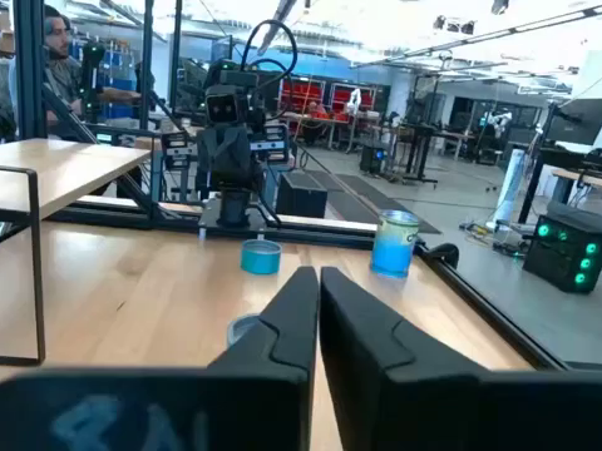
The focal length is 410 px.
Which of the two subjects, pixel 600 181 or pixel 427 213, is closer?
pixel 600 181

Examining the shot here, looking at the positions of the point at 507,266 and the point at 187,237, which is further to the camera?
the point at 507,266

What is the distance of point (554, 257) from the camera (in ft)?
11.164

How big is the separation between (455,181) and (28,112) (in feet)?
17.759

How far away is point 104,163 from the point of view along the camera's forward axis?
1.717ft

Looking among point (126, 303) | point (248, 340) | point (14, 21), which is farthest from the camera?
point (14, 21)

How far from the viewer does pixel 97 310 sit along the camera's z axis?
0.453m

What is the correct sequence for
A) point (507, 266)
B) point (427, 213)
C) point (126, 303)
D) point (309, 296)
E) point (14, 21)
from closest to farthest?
point (309, 296) < point (126, 303) < point (14, 21) < point (507, 266) < point (427, 213)

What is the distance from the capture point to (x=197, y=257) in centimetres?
64.7

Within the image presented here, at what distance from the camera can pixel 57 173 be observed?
433 mm

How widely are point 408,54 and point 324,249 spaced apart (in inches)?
190.07

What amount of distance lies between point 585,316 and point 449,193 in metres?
2.761

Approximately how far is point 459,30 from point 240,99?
510.8 centimetres

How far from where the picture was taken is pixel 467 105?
510.0cm

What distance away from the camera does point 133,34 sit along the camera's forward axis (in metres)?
3.744

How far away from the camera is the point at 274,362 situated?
59mm

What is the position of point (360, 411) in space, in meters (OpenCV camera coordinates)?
(0.011, 0.034, 0.074)

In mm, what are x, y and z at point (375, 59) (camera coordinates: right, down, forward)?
(897, -2023, 4926)

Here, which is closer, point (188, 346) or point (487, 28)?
point (188, 346)

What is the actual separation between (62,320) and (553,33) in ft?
18.528

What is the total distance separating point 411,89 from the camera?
505.7cm

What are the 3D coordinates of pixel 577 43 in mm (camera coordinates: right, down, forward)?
(3038, -2011, 4563)

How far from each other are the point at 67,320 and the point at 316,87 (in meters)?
4.908
